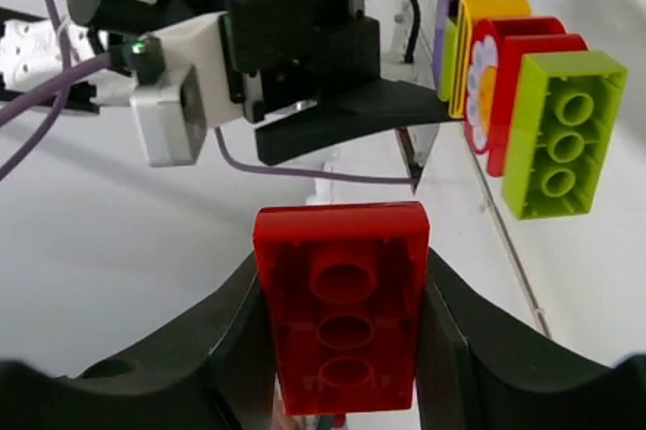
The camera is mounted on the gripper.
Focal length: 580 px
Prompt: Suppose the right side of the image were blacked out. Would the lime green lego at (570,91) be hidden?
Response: yes

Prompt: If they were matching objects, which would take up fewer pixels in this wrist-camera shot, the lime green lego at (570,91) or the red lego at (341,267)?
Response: the lime green lego

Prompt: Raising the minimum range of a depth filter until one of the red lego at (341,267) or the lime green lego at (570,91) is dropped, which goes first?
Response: the red lego

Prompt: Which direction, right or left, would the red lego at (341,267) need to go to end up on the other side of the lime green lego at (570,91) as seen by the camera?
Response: right

